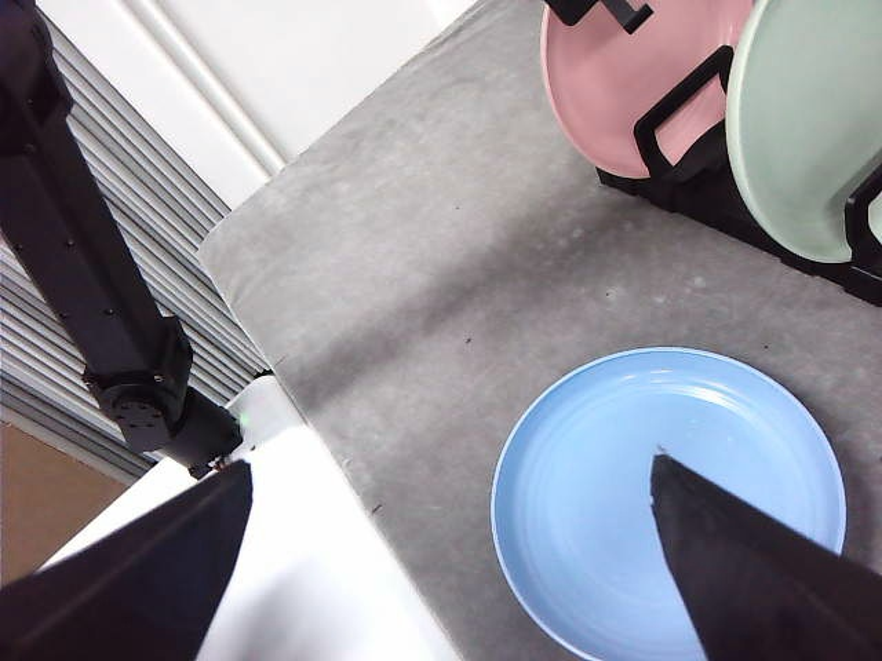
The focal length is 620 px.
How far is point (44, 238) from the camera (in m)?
0.38
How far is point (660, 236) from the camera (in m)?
0.51
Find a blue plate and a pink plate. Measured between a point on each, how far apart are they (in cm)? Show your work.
Blue plate: at (573, 526), depth ≈ 38.9 cm
Pink plate: at (608, 75), depth ≈ 50.4 cm
Difference across the image ≈ 33.3 cm
Depth difference = 50.4 - 38.9 = 11.5 cm
Total distance = sqrt(difference across the image^2 + depth difference^2) = sqrt(33.3^2 + 11.5^2) = 35.2 cm
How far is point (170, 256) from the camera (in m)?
1.52
